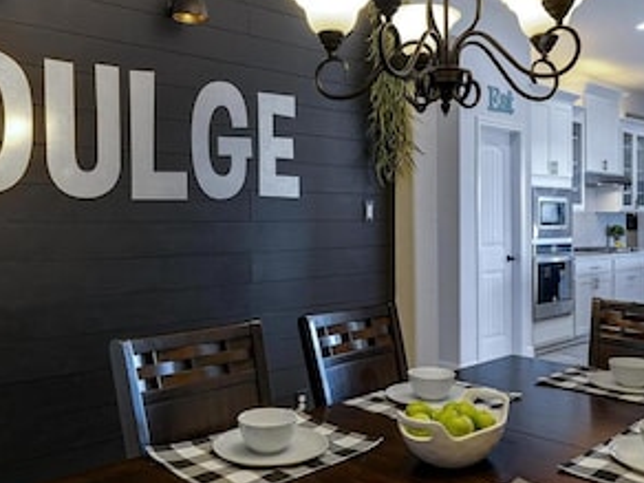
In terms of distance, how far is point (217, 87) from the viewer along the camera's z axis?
9.76 ft

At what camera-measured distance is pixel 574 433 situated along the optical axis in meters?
1.58

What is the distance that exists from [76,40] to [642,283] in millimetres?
6594

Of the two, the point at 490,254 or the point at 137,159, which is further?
the point at 490,254

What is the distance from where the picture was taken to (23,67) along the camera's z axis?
2.39 meters

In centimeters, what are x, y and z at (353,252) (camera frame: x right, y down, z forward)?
(18, 6, 365)

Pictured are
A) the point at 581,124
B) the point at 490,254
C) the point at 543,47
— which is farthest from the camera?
the point at 581,124

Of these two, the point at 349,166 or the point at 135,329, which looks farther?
the point at 349,166

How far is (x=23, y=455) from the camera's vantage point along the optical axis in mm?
2452

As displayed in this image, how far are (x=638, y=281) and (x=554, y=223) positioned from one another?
1830mm

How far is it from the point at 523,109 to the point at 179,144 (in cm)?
331

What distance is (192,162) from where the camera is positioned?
2.89 m

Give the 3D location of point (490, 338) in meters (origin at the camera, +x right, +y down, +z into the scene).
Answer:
(1.28, 0.73, 4.99)

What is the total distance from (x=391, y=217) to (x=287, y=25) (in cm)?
126

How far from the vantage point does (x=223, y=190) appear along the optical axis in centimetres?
301

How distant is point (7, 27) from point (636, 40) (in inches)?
219

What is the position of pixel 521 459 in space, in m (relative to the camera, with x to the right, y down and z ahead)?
(0.43, 0.47, 1.44)

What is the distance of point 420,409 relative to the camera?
4.87 feet

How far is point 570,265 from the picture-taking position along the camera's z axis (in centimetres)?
602

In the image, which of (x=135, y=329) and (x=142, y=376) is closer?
(x=142, y=376)

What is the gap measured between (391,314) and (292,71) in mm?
1567

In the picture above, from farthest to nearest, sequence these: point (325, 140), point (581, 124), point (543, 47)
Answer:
point (581, 124), point (325, 140), point (543, 47)

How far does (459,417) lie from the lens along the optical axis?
1376 millimetres
